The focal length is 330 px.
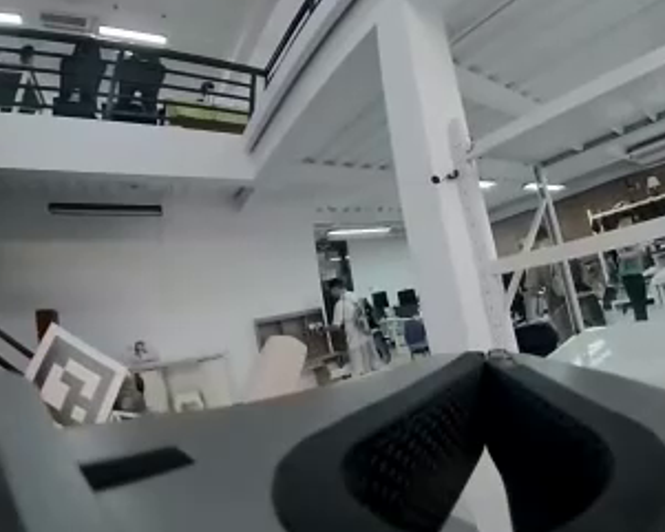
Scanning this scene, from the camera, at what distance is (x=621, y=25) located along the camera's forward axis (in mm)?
1273

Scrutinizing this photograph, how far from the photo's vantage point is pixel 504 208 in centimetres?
421.4

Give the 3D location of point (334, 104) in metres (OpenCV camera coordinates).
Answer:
(-0.043, -1.079, 2.192)

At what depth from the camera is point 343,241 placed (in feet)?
17.931

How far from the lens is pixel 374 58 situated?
5.379 feet

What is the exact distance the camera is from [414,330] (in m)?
5.453

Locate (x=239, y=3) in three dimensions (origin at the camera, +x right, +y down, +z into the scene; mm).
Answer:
(-1866, -3990, 4705)

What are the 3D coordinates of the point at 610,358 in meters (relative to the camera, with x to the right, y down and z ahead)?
(0.890, 0.378, 0.876)

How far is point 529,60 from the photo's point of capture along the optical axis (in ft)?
6.082

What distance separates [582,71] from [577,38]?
1.703 ft

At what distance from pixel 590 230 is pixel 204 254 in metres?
5.654

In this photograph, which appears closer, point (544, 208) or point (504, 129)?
point (504, 129)

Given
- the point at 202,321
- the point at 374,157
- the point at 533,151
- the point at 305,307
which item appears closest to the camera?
the point at 533,151

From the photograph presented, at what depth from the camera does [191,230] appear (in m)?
4.417

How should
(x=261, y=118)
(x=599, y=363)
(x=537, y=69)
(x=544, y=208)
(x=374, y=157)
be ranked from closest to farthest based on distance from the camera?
(x=599, y=363), (x=544, y=208), (x=537, y=69), (x=261, y=118), (x=374, y=157)

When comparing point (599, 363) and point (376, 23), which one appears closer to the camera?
point (599, 363)

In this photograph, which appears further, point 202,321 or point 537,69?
point 202,321

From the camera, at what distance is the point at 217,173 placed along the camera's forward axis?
342.3cm

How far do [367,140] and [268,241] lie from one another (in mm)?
2120

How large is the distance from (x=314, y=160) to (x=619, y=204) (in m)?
4.526

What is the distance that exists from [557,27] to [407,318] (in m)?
4.834

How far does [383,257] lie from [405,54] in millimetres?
4574

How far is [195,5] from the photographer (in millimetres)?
4764
